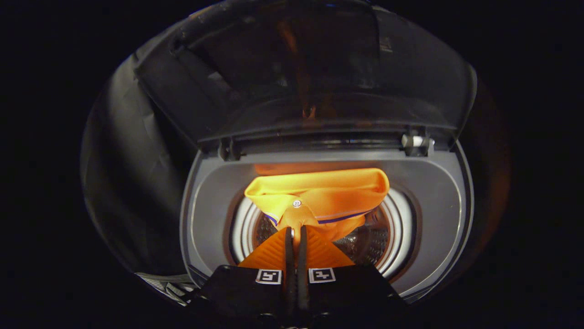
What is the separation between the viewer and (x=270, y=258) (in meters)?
0.084

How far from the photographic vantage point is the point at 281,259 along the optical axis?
0.085m

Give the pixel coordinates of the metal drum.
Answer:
(370,244)

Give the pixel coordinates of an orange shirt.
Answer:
(319, 192)

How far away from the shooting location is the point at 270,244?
0.105 m

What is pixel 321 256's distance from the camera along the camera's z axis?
88mm

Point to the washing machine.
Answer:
(214, 201)

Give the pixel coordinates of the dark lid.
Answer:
(319,68)

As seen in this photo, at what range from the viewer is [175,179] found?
0.485 meters

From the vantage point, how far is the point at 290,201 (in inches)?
6.22

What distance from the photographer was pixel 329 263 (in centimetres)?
7.7

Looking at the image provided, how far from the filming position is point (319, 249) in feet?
0.318
